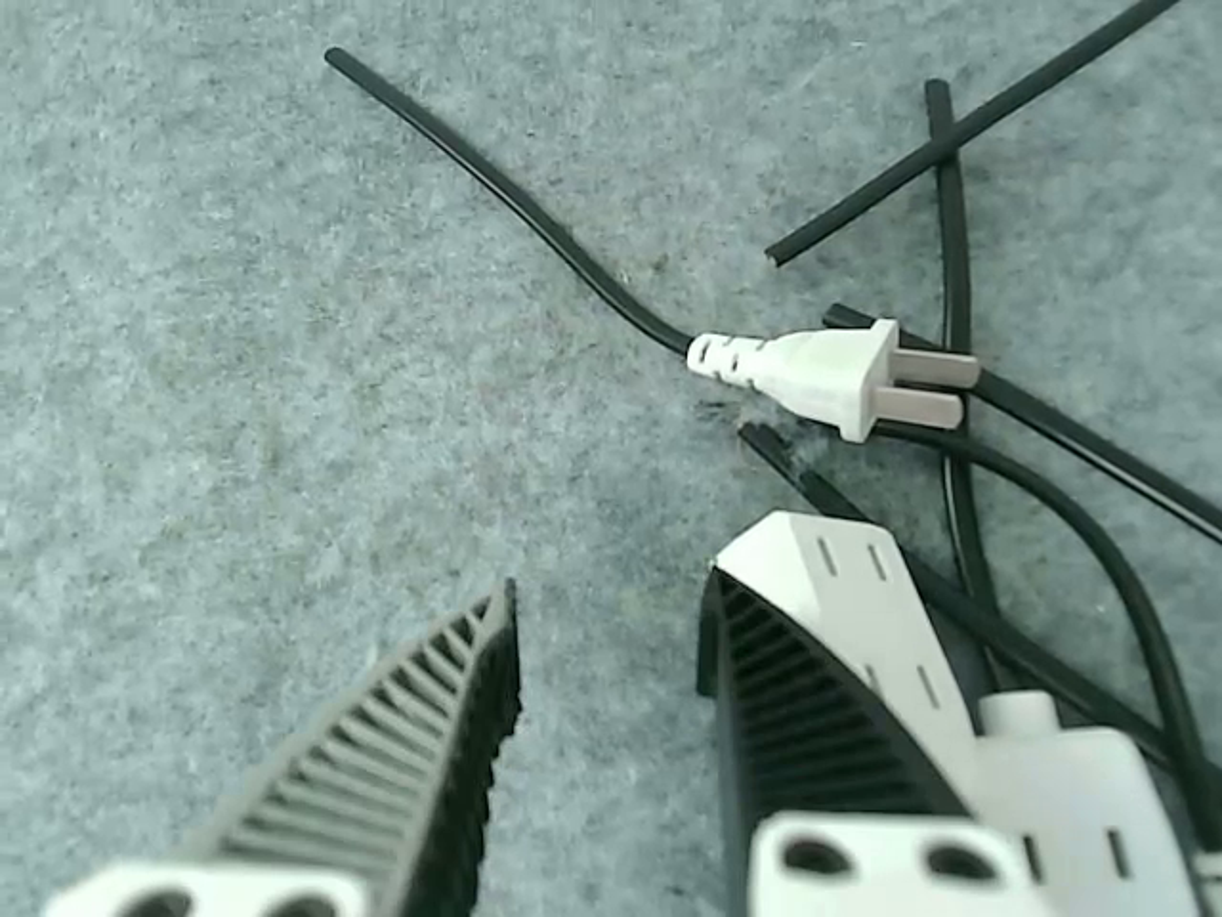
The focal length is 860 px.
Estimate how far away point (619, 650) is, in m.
0.17
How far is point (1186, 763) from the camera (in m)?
0.14
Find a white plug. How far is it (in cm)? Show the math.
Pixel: (833, 377)
Edge pixels: (830, 331), (838, 428)
Size in the image = √((838 − 830)² + (428 − 331)²) = 97 px
Real size ≈ 1.9 cm
Depth = focal length × real size / size in the image = 860 × 1.9 / 97 = 16.8 cm
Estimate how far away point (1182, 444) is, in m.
0.16
